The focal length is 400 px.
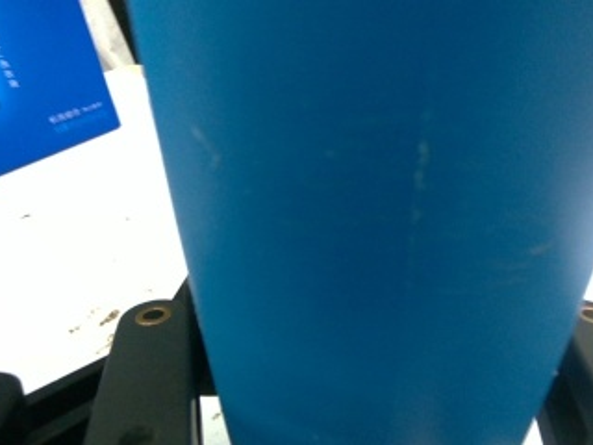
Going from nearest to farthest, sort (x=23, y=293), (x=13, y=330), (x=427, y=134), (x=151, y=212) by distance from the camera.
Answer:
(x=427, y=134)
(x=13, y=330)
(x=23, y=293)
(x=151, y=212)

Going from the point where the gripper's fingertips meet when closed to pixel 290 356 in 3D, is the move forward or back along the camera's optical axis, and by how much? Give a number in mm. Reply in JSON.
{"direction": "back", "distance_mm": 57}

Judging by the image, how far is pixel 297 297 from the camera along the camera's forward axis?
0.049 meters

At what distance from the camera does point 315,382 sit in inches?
2.19

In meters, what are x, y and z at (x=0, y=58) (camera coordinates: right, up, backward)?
(-0.221, 0.123, -0.307)

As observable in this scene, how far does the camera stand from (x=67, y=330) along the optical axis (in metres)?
0.191

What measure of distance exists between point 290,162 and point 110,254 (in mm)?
224

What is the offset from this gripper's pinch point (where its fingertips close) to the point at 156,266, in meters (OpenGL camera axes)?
(-0.089, -0.017, -0.111)

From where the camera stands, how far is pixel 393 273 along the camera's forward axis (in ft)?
0.146

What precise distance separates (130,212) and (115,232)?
22 millimetres

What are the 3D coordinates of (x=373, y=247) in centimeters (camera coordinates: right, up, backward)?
(0.8, -0.3, -4.3)

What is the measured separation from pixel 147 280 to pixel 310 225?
0.191 m

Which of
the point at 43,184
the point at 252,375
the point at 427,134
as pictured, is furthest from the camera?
the point at 43,184

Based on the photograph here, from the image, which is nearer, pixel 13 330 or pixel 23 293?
pixel 13 330

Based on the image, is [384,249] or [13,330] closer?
[384,249]

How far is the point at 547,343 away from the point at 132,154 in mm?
347

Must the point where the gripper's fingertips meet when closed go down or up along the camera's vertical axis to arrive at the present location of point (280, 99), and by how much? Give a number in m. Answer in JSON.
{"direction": "up", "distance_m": 0.018}

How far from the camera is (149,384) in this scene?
6.2 centimetres

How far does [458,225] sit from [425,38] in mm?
19

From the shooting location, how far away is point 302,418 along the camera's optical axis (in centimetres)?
6.0

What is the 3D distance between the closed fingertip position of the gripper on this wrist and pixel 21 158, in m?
0.339

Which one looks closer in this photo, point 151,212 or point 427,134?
point 427,134

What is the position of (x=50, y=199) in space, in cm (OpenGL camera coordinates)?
(-17.7, 1.7, -29.6)

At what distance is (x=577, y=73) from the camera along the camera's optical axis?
35 millimetres

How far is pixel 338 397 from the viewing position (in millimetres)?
56

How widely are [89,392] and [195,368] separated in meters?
0.021

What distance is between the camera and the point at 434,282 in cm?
4.5
